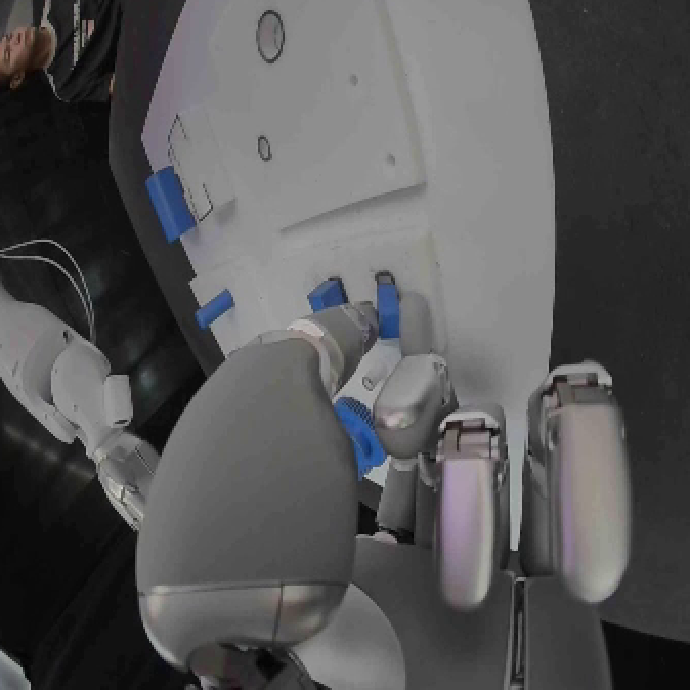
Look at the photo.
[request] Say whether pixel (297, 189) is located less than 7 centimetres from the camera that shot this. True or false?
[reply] false
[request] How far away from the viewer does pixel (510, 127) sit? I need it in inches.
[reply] 3.0 inches
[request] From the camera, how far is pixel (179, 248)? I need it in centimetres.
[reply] 35.5 centimetres
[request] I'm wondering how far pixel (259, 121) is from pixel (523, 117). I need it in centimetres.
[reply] 13.6 centimetres
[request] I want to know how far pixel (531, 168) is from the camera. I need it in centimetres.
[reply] 7.8 centimetres
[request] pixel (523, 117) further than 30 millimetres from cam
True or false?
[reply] true
